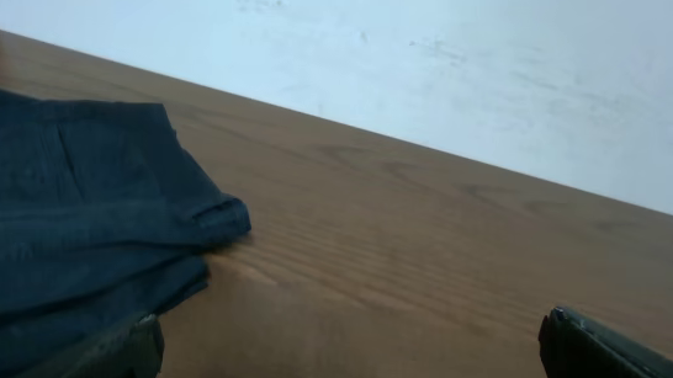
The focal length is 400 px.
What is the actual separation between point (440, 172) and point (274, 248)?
0.29 metres

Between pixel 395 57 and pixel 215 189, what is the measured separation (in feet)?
1.00

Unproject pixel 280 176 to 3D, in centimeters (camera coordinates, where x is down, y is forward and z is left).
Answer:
(-1.4, 44.9, 6.2)

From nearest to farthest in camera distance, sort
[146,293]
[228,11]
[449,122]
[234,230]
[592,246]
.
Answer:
1. [146,293]
2. [234,230]
3. [592,246]
4. [228,11]
5. [449,122]

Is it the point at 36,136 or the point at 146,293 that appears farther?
the point at 36,136

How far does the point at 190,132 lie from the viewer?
0.48 metres

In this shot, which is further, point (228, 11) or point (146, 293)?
point (228, 11)

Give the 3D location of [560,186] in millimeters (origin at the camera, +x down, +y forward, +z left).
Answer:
(-4, 610, -350)

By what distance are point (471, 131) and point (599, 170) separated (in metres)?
0.21

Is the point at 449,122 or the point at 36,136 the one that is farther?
the point at 449,122

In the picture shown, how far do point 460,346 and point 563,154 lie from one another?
402mm

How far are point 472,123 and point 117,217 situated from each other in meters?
0.47

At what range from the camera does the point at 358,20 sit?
51.8 centimetres

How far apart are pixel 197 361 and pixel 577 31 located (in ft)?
1.82

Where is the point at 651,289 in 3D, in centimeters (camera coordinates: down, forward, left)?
(11.5, 43.7, -35.8)

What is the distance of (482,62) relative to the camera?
0.53 m

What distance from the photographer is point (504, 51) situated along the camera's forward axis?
51.5cm

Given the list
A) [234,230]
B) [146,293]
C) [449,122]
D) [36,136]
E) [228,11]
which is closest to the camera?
[146,293]

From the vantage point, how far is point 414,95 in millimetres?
560

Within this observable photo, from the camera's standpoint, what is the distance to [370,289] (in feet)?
1.11

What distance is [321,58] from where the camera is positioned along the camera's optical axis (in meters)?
0.55

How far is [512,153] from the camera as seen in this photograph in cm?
58.9

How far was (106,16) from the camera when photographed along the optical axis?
0.56 m
